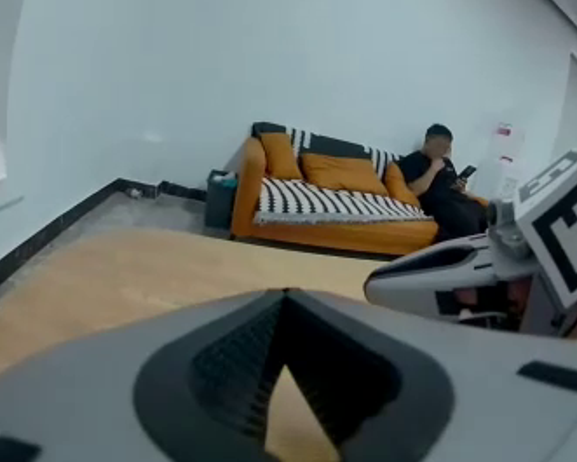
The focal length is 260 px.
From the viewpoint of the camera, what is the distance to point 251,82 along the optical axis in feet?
4.75

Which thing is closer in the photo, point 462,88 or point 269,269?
point 269,269

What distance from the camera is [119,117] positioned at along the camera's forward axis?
1.25 m

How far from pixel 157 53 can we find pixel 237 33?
1.701 feet

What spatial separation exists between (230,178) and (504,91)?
2.45 meters

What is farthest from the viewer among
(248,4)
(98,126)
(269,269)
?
(248,4)

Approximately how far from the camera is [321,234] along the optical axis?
4.112 feet

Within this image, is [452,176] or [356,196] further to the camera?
[452,176]

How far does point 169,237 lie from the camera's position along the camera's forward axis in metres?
0.54

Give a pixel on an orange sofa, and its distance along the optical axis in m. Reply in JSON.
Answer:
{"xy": [332, 231], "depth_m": 1.253}

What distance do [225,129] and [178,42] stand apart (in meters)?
0.63

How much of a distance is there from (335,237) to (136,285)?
99.7cm

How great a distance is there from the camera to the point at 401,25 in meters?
1.39

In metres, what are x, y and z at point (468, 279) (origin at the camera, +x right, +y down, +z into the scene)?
(0.110, 0.034, 0.150)

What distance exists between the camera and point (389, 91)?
63.35 inches

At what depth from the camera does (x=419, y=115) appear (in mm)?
1728

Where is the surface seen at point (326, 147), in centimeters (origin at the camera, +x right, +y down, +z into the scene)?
(26.0, -54.9, 167.2)

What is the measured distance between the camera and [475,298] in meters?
0.15
